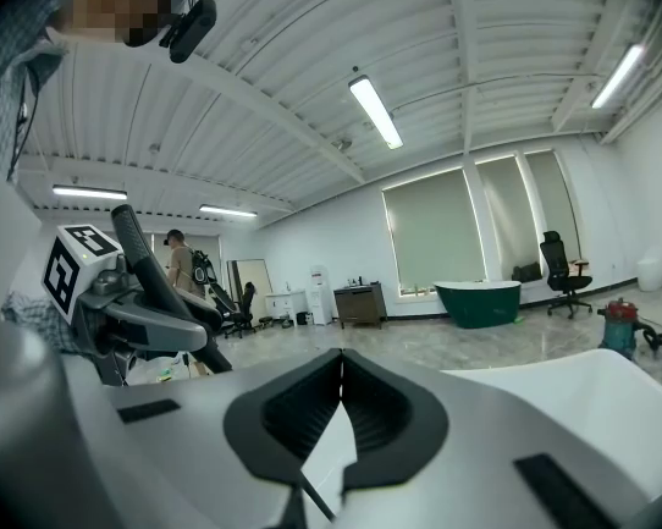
Please estimate how far the dark green tub seen at x=478, y=304 lies from the point at x=261, y=286. ~5.02 m.
Let me check the distance from the point at x=487, y=342 to the point at x=272, y=286. ~5.04 m.
Who's farther from the camera here, the point at x=487, y=342 or the dark green tub seen at x=478, y=304? The dark green tub seen at x=478, y=304.
What is the depth value of the point at x=261, y=286? ~5.12 m.
Find the depth of the point at x=509, y=270. ~2.36 m.
How much farther than the point at x=236, y=136 is the point at x=436, y=141 from the camera? ~0.54 m.
Please tell me the depth of the point at x=272, y=286 as seen from the camera. ~5.25 m.
How far away from the viewer does the point at x=321, y=252 sit? ~4.32 m.
